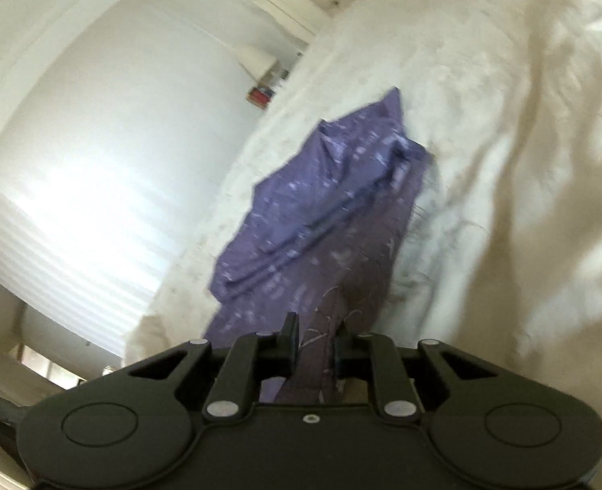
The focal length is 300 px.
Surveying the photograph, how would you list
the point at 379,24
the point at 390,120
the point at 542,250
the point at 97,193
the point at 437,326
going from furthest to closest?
the point at 97,193, the point at 379,24, the point at 390,120, the point at 437,326, the point at 542,250

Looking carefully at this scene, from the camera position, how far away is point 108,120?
4.679 ft

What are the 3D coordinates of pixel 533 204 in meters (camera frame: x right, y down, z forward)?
(0.155, -0.028, 0.155)

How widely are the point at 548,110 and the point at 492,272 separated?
0.139 meters

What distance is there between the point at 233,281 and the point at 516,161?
44.1 centimetres

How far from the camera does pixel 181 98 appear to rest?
164.5 cm

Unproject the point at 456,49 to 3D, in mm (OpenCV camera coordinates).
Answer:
(233, -303, 342)

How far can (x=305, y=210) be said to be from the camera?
0.430 meters

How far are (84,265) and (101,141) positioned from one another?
0.752 metres

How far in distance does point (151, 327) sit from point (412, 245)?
743 millimetres

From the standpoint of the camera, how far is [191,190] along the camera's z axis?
1737 millimetres

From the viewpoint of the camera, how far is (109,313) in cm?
166.3

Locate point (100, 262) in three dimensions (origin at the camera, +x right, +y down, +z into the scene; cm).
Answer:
(-122.7, 9.5, 153.7)

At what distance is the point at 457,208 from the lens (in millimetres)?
236

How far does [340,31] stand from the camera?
97.4 centimetres

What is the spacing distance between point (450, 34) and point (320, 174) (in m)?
0.345

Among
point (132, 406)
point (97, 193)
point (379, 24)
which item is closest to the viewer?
point (132, 406)

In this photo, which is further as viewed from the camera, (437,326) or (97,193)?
(97,193)

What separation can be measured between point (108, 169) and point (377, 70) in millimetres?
1599

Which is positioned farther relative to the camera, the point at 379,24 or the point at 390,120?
the point at 379,24

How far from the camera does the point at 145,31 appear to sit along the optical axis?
1.445m

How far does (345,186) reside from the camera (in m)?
0.370

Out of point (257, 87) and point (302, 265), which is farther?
point (257, 87)
